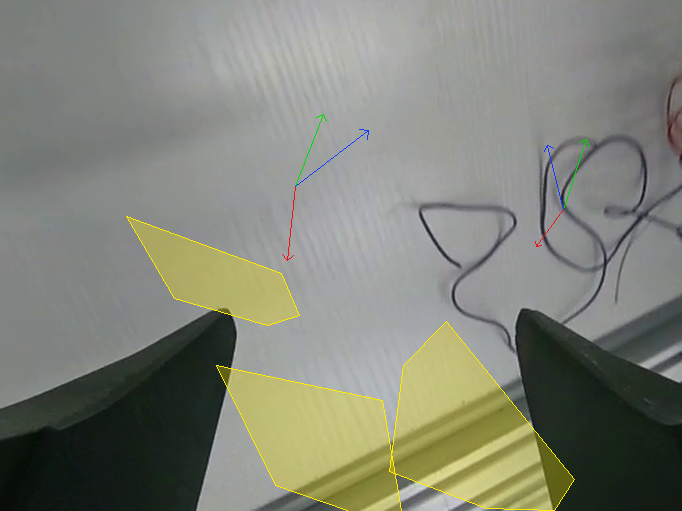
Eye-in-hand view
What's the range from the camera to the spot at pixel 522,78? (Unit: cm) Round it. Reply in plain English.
The range from the camera to the spot at pixel 522,78 is 28cm.
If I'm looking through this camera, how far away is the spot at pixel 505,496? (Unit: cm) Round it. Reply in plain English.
Measured from the camera, the spot at pixel 505,496 is 39cm away.
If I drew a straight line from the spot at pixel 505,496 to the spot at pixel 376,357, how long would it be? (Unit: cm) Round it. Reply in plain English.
The segment joining the spot at pixel 505,496 and the spot at pixel 376,357 has a length of 17cm.
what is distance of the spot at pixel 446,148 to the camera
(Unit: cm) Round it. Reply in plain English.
The estimated depth of the spot at pixel 446,148 from the camera is 28cm.
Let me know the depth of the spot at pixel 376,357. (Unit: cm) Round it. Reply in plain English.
The z-distance from the camera to the spot at pixel 376,357 is 31cm.
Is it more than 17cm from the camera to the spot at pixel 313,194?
Yes
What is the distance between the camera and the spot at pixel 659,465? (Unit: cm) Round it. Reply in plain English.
Measured from the camera, the spot at pixel 659,465 is 7cm away.
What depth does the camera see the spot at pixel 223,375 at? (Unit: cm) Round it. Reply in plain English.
The camera sees the spot at pixel 223,375 at a depth of 14cm.
